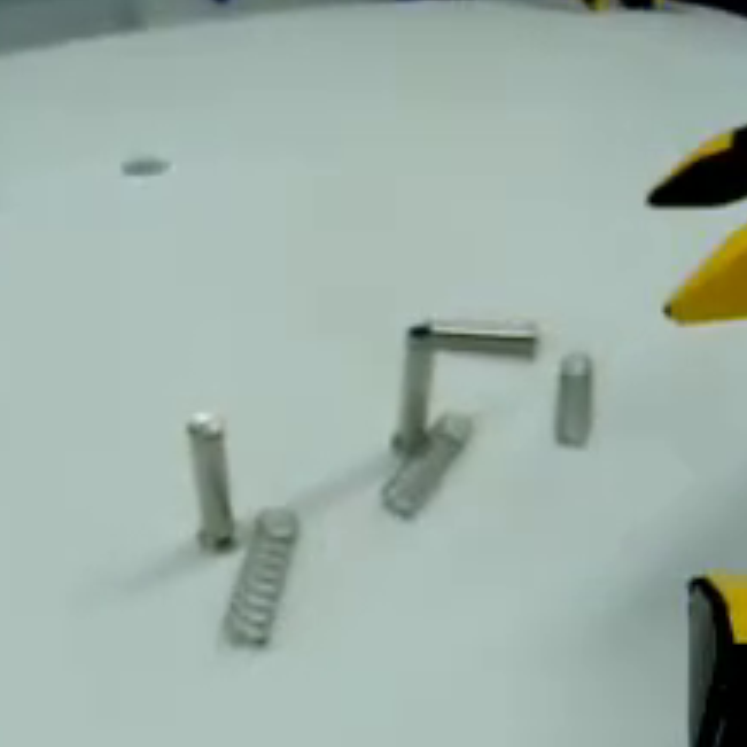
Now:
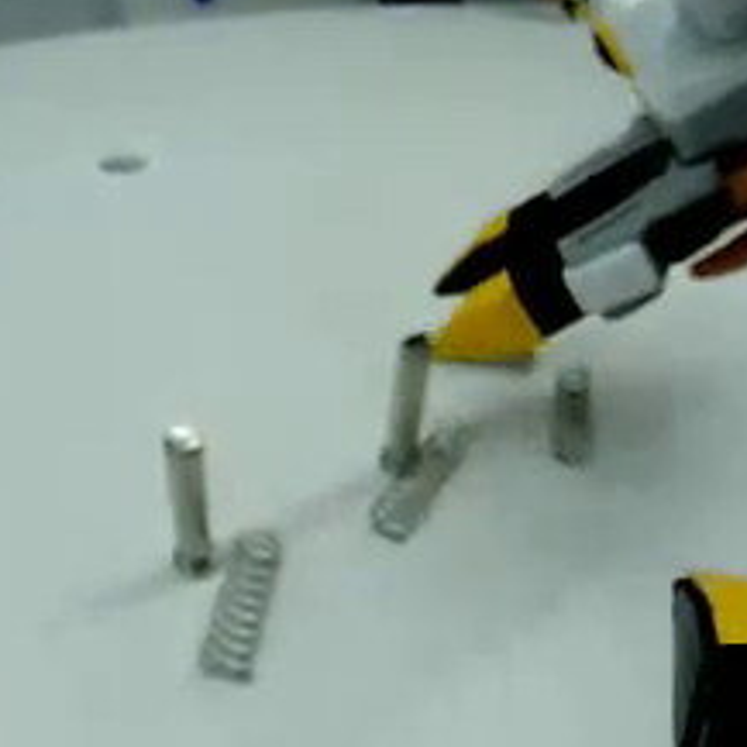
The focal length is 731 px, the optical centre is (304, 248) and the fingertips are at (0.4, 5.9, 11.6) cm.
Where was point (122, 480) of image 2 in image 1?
[140, 467]
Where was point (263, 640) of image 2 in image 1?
[281, 615]
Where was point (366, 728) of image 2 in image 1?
[377, 695]
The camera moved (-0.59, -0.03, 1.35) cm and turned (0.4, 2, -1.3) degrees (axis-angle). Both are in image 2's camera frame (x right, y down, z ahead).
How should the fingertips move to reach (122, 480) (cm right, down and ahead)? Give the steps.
Same point in image 1: (140, 467)
Lens distortion: too large to triangulate
Depth by eye ≈ 26.6 cm
Right of the camera ≈ -7.0 cm
Down from the camera ≈ 9.0 cm
Offset = (right, down, depth) − fingertips = (-7.0, 9.0, 26.6) − (0.4, 5.9, 11.6) = (-7.4, 3.1, 15.0) cm
Between the fingers? no
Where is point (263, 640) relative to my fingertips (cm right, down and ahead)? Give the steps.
Same point in image 1: (281, 615)
Lens distortion: too large to triangulate
Depth by eye ≈ 20.6 cm
Right of the camera ≈ -1.3 cm
Down from the camera ≈ 12.3 cm
Offset = (right, down, depth) − fingertips = (-1.3, 12.3, 20.6) − (0.4, 5.9, 11.6) = (-1.7, 6.4, 9.0) cm
Between the fingers? no
